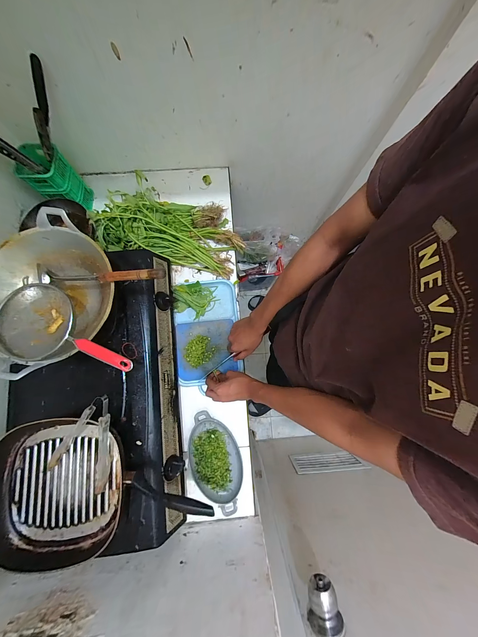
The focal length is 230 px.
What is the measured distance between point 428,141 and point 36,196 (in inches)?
36.45

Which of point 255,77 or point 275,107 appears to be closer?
point 255,77

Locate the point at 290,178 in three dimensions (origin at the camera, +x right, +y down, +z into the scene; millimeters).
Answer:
(196, -534, 870)

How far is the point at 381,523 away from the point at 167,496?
2.189ft

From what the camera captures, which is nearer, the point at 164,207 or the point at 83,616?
the point at 83,616

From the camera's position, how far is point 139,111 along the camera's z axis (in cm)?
61.0

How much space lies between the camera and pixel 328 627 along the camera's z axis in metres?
0.424

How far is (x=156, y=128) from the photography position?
2.157 feet

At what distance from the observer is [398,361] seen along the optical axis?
292 millimetres

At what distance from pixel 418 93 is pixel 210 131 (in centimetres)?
53.1

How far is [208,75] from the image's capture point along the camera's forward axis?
535 mm

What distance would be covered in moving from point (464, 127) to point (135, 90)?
695 mm

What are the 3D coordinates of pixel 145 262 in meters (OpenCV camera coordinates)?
(-0.258, -0.155, 0.630)

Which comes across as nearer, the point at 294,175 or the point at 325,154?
the point at 325,154

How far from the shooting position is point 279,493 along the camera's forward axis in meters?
0.853

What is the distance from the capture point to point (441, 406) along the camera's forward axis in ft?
0.646

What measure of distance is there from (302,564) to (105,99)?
49.66 inches

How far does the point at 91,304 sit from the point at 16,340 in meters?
0.155

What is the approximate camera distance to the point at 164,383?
59.0 centimetres

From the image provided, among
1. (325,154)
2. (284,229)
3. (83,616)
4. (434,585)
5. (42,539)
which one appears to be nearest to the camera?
(83,616)

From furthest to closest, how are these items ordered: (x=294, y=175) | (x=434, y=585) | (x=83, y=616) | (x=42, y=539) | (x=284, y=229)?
(x=284, y=229)
(x=294, y=175)
(x=434, y=585)
(x=42, y=539)
(x=83, y=616)

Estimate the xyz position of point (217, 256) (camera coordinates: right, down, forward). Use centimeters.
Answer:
(-6.9, -19.6, 73.0)

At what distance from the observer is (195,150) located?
738 mm
